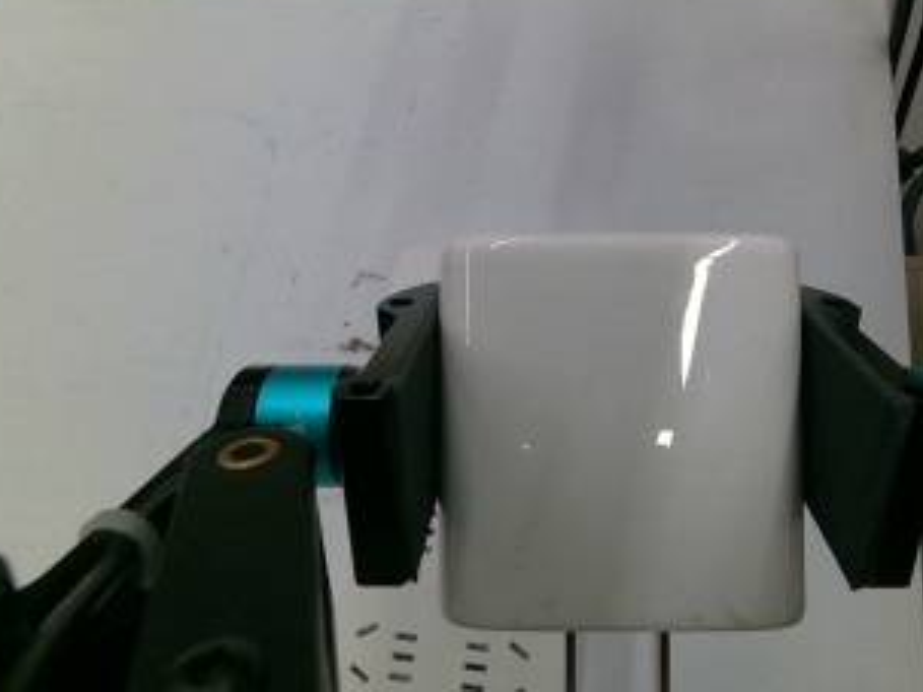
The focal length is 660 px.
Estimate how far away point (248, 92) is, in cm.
34.2
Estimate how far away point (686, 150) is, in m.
0.32
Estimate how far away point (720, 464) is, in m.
0.08
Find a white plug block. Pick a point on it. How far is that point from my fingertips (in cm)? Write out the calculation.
Where the fingertips would meet: at (610, 338), depth ≈ 11.2 cm
White plug block: at (625, 483), depth ≈ 8.5 cm
Ahead = object depth - fingertip depth = 8.5 - 11.2 = -2.7 cm
Right of the fingertips ≈ 0.0 cm
Down from the fingertips ≈ 1.8 cm
Total distance = √(ahead² + right² + down²) = √((-2.7)² + 0.0² + 1.8²) = 3.2 cm
